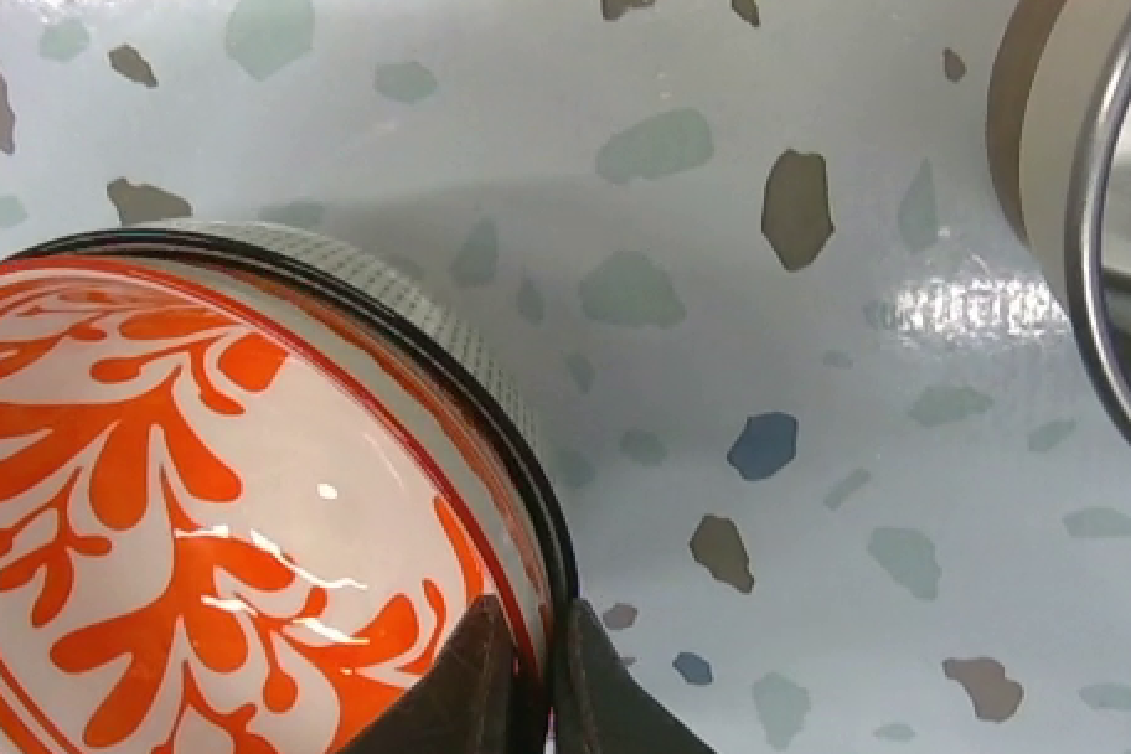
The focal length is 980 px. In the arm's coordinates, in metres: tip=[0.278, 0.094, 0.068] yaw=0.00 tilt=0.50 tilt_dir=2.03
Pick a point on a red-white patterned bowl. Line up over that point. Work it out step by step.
Red-white patterned bowl: pixel (184, 524)
Going straight down, the gripper lands at: (605, 472)
Gap right in the image: about -0.074 m
Gap up in the image: about -0.001 m
Image right, in the arm's axes = (cos(yaw), sin(yaw)) = (cos(0.00), sin(0.00)) = (1.000, 0.000)
Image up, in the arm's axes = (-sin(yaw), cos(yaw)) = (0.000, 1.000)
Move = gap right * image right + gap up * image up = -0.074 * (1.000, 0.000) + (-0.001) * (0.000, 1.000) = (-0.074, -0.001) m
Goal = tip + move = (0.278, 0.094) + (-0.074, -0.001) = (0.204, 0.093) m
Distance to move = sqrt((-0.074)^2 + (-0.001)^2) = 0.074 m
Already lined up (within 0.02 m)? 0.074 >= 0.02, so no
